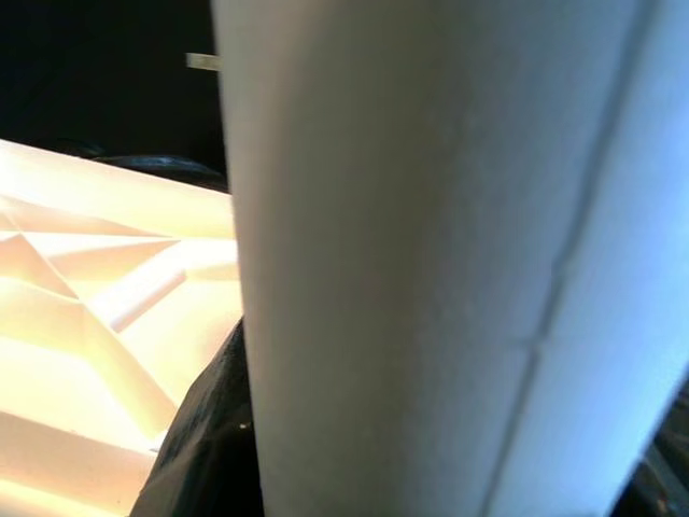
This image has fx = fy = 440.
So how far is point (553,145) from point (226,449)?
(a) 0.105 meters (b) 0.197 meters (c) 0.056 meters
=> c
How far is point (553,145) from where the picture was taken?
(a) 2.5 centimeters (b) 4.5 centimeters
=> b
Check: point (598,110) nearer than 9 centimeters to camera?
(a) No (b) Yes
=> b
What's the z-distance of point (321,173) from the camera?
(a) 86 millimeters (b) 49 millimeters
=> b
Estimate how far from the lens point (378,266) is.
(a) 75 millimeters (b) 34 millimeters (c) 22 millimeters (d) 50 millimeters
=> d
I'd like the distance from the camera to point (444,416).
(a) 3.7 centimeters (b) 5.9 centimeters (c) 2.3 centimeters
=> b
